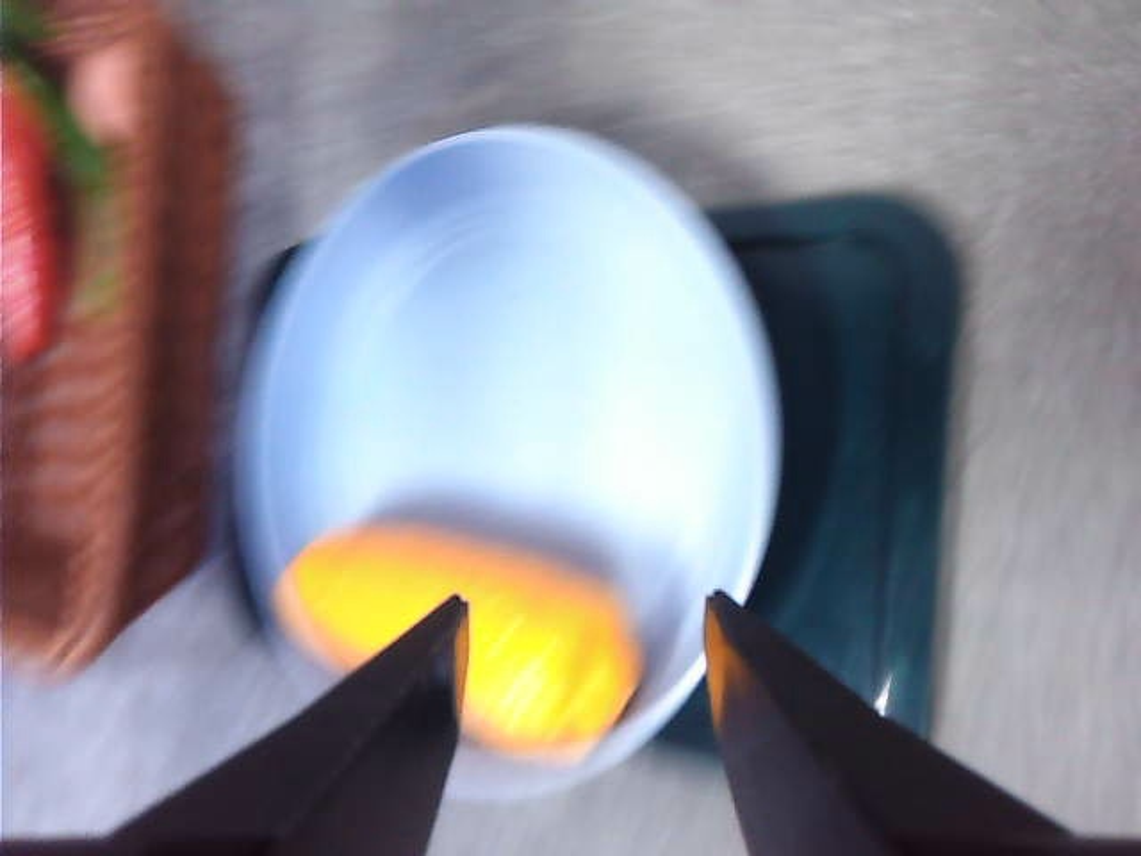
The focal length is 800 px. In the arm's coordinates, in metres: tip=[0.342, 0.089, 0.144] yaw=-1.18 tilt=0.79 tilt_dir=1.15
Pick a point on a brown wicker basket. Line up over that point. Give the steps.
Brown wicker basket: pixel (109, 419)
Where the gripper would land: (826, 599)
Error right in the image ≈ -0.240 m
Error up in the image ≈ 0.059 m
Image right, in the arm's axes = (cos(yaw), sin(yaw)) = (cos(-1.18), sin(-1.18)) = (0.381, -0.925)
Image up, in the arm's axes = (-sin(yaw), cos(yaw)) = (0.925, 0.381)
Move = error right × image right + error up × image up = -0.240 × (0.381, -0.925) + 0.059 × (0.925, 0.381) = (-0.037, 0.244) m
Target = tip + move = (0.342, 0.089) + (-0.037, 0.244) = (0.305, 0.333) m
Distance to move = √((-0.037)² + 0.244²) = 0.247 m
Lined up before moving (within 0.02 m)? 0.247 ≥ 0.02, so no
